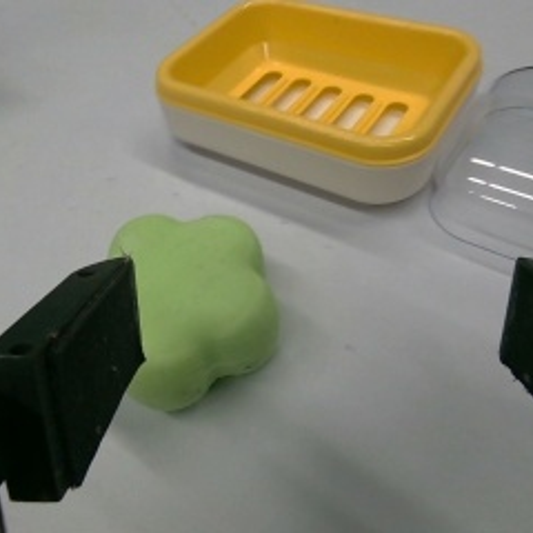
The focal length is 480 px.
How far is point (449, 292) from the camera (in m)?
0.172
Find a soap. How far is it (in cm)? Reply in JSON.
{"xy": [198, 305], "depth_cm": 13.9}
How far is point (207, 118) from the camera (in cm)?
20.4
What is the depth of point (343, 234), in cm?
19.4
